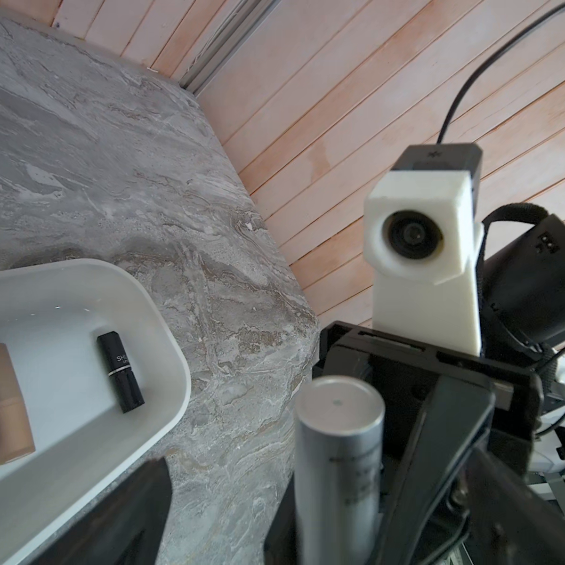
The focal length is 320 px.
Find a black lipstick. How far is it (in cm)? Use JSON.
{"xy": [120, 371], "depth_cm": 31.0}
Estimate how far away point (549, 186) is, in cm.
57.3
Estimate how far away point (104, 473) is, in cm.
23.8
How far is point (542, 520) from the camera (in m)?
0.068
